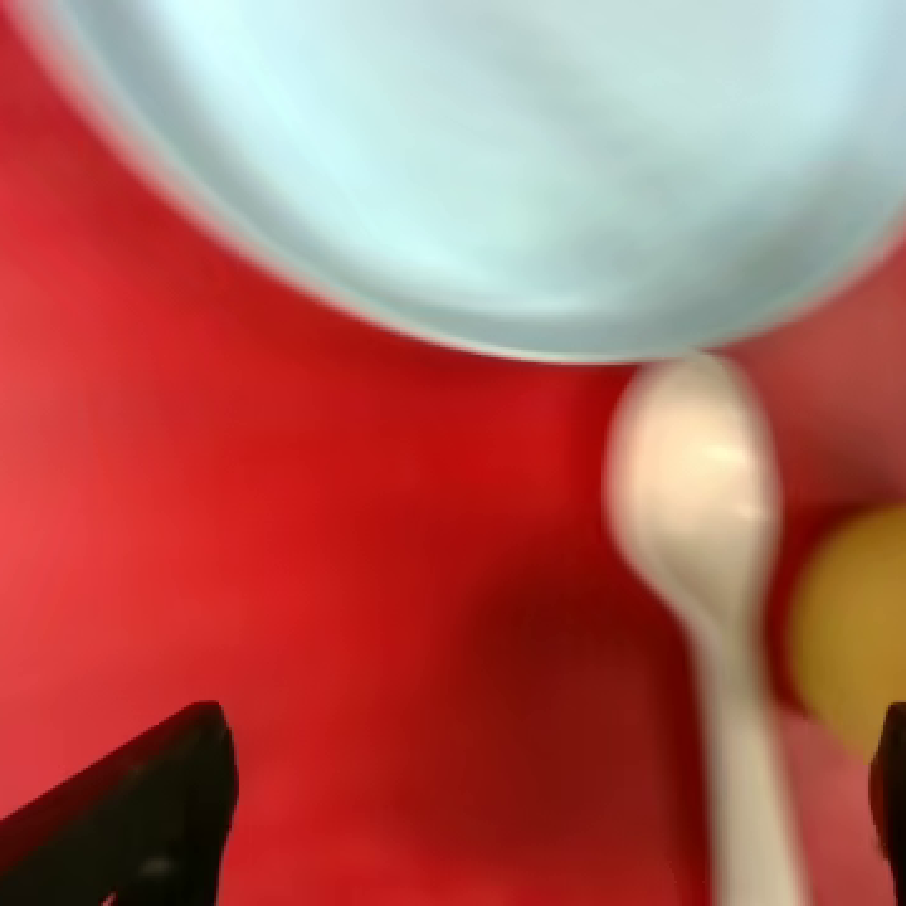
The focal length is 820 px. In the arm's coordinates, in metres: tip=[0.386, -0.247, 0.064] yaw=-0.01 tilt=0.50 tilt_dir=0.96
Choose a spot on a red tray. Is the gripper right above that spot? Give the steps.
Red tray: pixel (139, 492)
Spot straight below the gripper: (452, 609)
Gap right in the image: about -0.056 m
Gap up in the image: about 0.024 m
Image right, in the arm's axes = (cos(yaw), sin(yaw)) = (cos(-0.01), sin(-0.01)) = (1.000, -0.010)
Image up, in the arm's axes = (-sin(yaw), cos(yaw)) = (0.010, 1.000)
Move = gap right * image right + gap up * image up = -0.056 * (1.000, -0.010) + 0.024 * (0.010, 1.000) = (-0.056, 0.025) m
New position = tip + move = (0.386, -0.247) + (-0.056, 0.025) = (0.330, -0.222) m
Distance to move = sqrt((-0.056)^2 + 0.025^2) = 0.061 m
Lined up (within 0.02 m)? 0.061 >= 0.02, so no
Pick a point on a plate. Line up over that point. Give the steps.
Plate: pixel (580, 179)
Spot straight below the gripper: (452, 609)
Gap right in the image: about 0.023 m
Gap up in the image: about 0.084 m
Image right, in the arm's axes = (cos(yaw), sin(yaw)) = (cos(-0.01), sin(-0.01)) = (1.000, -0.010)
Image up, in the arm's axes = (-sin(yaw), cos(yaw)) = (0.010, 1.000)
Move = gap right * image right + gap up * image up = 0.023 * (1.000, -0.010) + 0.084 * (0.010, 1.000) = (0.024, 0.084) m
New position = tip + move = (0.386, -0.247) + (0.024, 0.084) = (0.410, -0.163) m
Distance to move = sqrt(0.024^2 + 0.084^2) = 0.087 m
Lined up to begin with (within 0.02 m)? 0.087 >= 0.02, so no
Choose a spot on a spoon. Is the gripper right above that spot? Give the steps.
Spoon: pixel (693, 486)
Spot straight below the gripper: (452, 609)
Gap right in the image: about 0.046 m
Gap up in the image: about 0.024 m
Image right, in the arm's axes = (cos(yaw), sin(yaw)) = (cos(-0.01), sin(-0.01)) = (1.000, -0.010)
Image up, in the arm's axes = (-sin(yaw), cos(yaw)) = (0.010, 1.000)
Move = gap right * image right + gap up * image up = 0.046 * (1.000, -0.010) + 0.024 * (0.010, 1.000) = (0.046, 0.024) m
New position = tip + move = (0.386, -0.247) + (0.046, 0.024) = (0.432, -0.223) m
Distance to move = sqrt(0.046^2 + 0.024^2) = 0.052 m
Lined up (within 0.02 m)? 0.052 >= 0.02, so no
